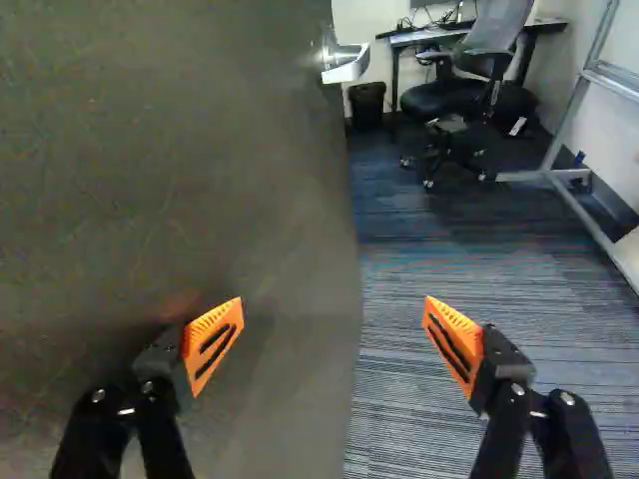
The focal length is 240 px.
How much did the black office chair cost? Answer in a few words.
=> Can't tell from the photo
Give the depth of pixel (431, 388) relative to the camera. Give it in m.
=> 0.89 meters
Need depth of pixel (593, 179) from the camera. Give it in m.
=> 1.43 meters
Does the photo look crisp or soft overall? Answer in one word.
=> Soft
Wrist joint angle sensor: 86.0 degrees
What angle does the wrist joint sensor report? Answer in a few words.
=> 86.0 degrees
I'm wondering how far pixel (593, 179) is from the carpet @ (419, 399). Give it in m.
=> 1.73 meters
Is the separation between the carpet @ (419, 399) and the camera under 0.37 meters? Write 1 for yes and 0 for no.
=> 0
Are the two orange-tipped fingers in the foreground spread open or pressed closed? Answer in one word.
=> Open
